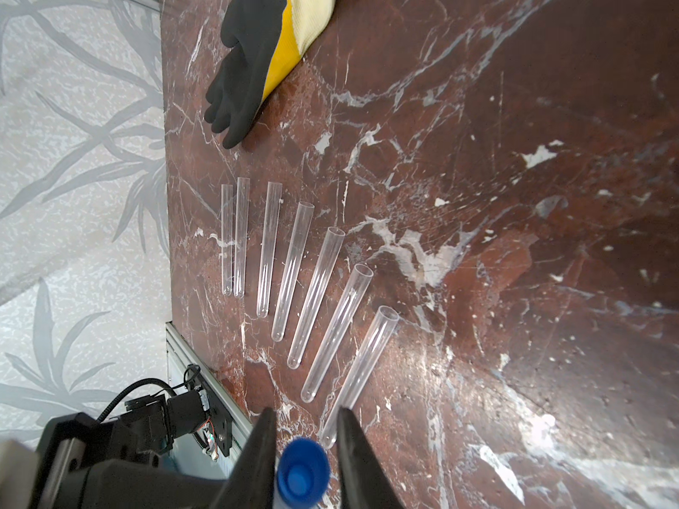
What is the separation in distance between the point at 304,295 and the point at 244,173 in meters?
0.174

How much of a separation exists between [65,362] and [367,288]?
29.93 inches

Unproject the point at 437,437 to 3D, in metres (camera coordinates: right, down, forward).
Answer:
(0.063, 0.112, 0.197)

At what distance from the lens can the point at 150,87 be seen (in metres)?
0.622

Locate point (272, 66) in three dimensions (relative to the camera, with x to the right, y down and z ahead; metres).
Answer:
(-0.064, -0.165, 0.265)

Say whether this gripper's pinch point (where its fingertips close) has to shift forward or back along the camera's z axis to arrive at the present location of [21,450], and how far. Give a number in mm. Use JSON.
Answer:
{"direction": "back", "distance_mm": 35}

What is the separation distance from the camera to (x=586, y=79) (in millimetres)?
138

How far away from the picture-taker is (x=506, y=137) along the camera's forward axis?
0.523 ft

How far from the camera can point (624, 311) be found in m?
0.135

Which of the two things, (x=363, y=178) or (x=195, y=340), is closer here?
(x=363, y=178)

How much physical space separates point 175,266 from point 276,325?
1.378ft

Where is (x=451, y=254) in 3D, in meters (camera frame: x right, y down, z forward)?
(0.066, 0.000, 0.182)

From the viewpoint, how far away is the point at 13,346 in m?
0.512

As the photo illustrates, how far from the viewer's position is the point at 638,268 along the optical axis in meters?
0.131

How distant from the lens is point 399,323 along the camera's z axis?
0.694 ft

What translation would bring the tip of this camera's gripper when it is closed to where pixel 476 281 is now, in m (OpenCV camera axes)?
(0.088, -0.036, 0.080)

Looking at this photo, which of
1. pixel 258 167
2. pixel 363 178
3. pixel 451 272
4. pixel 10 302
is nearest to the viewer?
pixel 451 272

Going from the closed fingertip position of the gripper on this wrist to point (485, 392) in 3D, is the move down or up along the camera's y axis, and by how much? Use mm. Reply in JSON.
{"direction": "down", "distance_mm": 23}

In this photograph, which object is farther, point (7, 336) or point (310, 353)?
point (7, 336)

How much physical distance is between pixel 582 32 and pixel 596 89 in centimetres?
2.4

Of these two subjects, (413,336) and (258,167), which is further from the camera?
(258,167)

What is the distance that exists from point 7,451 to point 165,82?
71.7cm

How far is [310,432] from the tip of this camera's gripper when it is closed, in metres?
0.234

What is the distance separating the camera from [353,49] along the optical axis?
22.3 cm

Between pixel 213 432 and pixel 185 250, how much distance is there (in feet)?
1.055

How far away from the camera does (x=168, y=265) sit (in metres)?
0.698

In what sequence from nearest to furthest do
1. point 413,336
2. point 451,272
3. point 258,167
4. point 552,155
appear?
1. point 552,155
2. point 451,272
3. point 413,336
4. point 258,167
